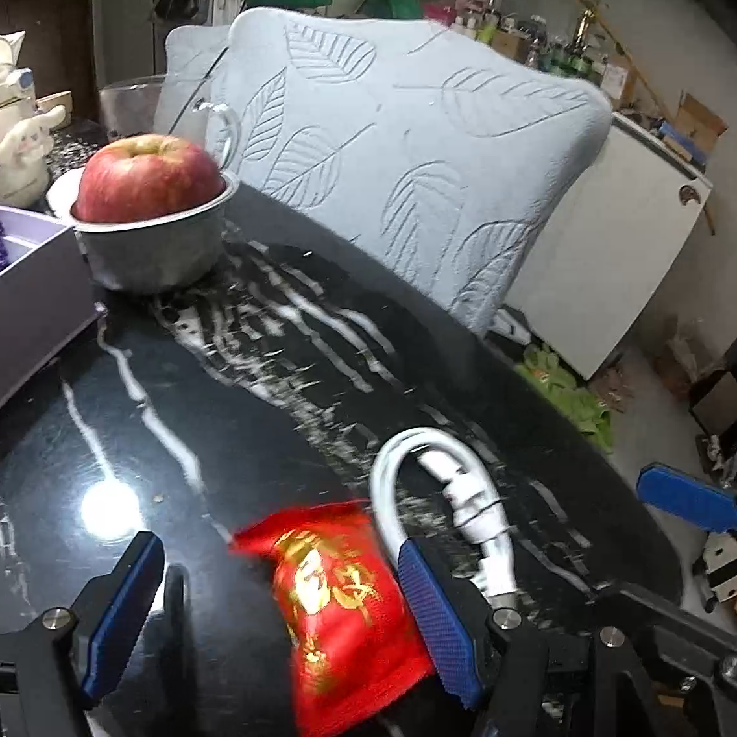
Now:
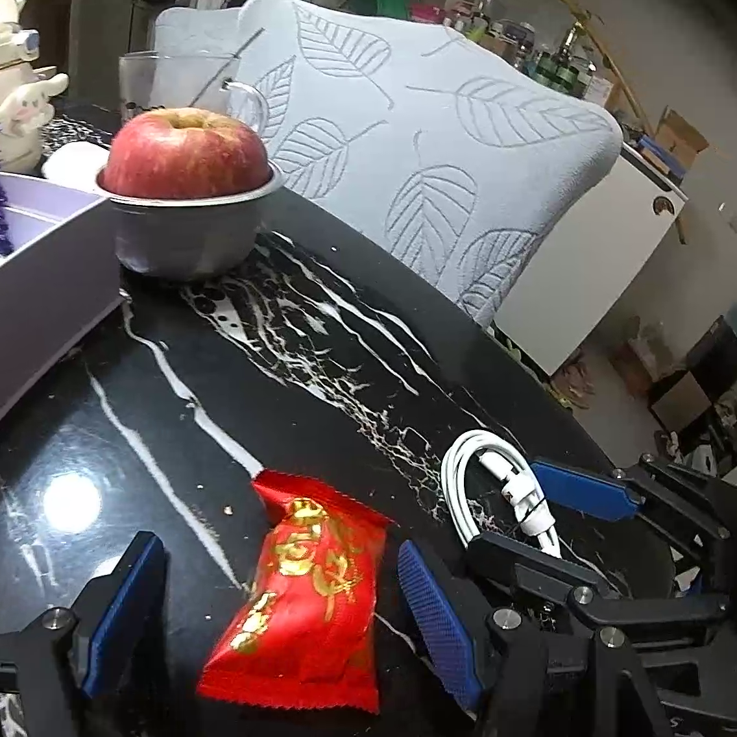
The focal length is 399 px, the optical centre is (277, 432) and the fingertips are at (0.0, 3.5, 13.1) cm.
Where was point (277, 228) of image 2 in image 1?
[253, 238]
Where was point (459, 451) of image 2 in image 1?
[393, 449]
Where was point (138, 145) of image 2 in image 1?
[93, 178]
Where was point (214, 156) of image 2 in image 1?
[156, 179]
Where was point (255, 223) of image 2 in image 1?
[214, 235]
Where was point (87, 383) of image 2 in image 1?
[59, 388]
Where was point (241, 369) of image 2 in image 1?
[192, 372]
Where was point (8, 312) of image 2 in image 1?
out of view
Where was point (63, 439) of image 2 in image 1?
[35, 436]
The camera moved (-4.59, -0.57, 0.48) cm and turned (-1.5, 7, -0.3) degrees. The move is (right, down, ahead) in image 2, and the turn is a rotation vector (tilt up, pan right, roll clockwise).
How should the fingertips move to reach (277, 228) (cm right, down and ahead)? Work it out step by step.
Match in image 1: (253, 238)
Lens distortion: large, but it mostly cancels out here
With the camera's turn undone = (253, 238) rotated by (1.5, -7, 0.3) degrees = (204, 222)
Shift in x = 204 - 277 = -73 px
Pixels from centre = 204 - 277 = -73 px
Depth = (focal length · move right - pixels from centre · move ahead) / shift = (399 · (-4.59) - (-73) · 0.48) / (-73) = (-1831.41 - (-35.04)) / (-73) = -1796.37 / (-73) = 24.6 cm
Right of the camera ≈ 0.0 cm
Down from the camera ≈ -13.8 cm
Offset = (right, down, depth) - fingertips = (0.0, -13.8, 24.6) - (0.0, 3.5, 13.1) = (0.0, -17.3, 11.5) cm
Would closing now pinch that exact spot? no
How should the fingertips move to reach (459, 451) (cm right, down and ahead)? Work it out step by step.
Match in image 1: (393, 449)
Lens distortion: small
With the camera's turn undone = (393, 449) rotated by (1.5, -7, 0.3) degrees = (342, 439)
Shift in x = 342 - 459 = -117 px
Pixels from centre = 342 - 277 = 65 px
Depth = (focal length · move right - pixels from centre · move ahead) / shift = (399 · (-4.59) - 65 · 0.48) / (-117) = (-1831.41 - 31.2) / (-117) = -1862.61 / (-117) = 15.9 cm
Right of the camera ≈ 7.8 cm
Down from the camera ≈ 0.8 cm
Offset = (right, down, depth) - fingertips = (7.8, 0.8, 15.9) - (0.0, 3.5, 13.1) = (7.8, -2.7, 2.8) cm
Would closing now pinch that exact spot? no
